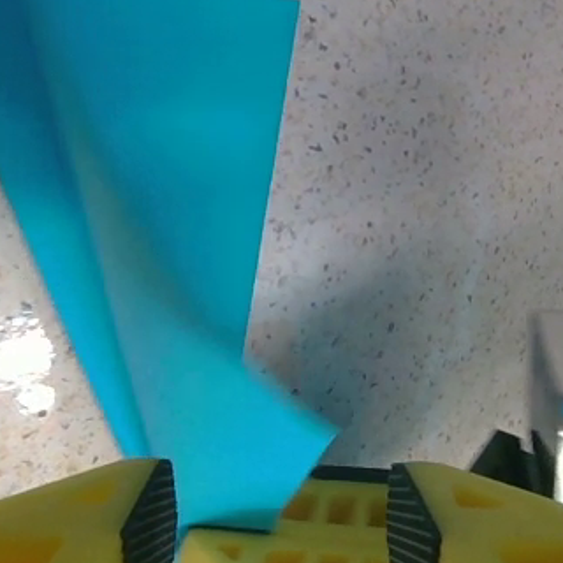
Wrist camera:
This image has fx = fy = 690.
1. Give the depth of the teal paper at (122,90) relative to the camera.
About 14.1 centimeters
2. Where is the teal paper left-right relative to the gripper fingers, and how far?
3.3 centimeters left
3. What's the vertical misalignment between the gripper heading and the teal paper, seen in the wrist cam?
3.6 centimeters up
